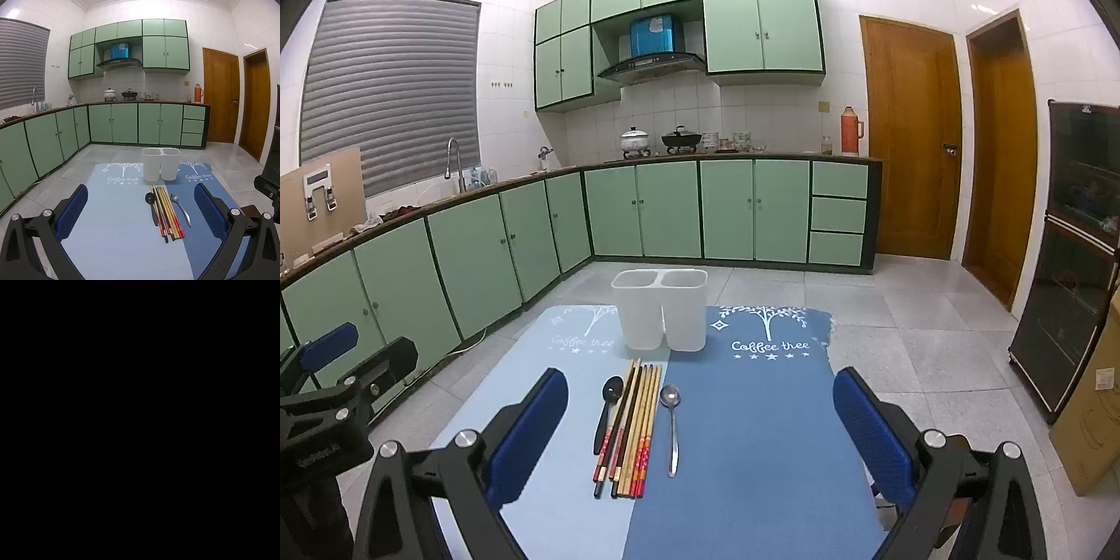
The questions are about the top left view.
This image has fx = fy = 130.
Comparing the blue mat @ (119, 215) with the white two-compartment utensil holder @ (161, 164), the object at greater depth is the white two-compartment utensil holder.
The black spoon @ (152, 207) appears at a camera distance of 379 millimeters.
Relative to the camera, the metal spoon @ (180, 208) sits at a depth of 375 millimeters.
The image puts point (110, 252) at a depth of 227 millimeters.
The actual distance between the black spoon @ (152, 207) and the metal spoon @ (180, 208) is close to 97 millimeters.
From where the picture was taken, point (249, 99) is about 1995 millimeters away.
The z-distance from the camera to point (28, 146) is 1047 millimeters.
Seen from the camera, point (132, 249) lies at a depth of 240 millimeters.
